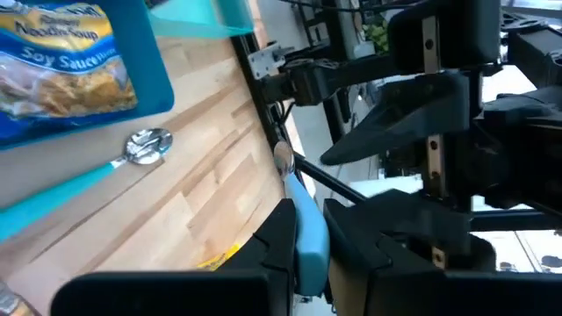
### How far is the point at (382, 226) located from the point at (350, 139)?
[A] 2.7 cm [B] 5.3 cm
[B]

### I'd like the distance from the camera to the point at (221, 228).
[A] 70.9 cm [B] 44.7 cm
[B]

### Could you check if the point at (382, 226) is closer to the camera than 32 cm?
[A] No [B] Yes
[B]

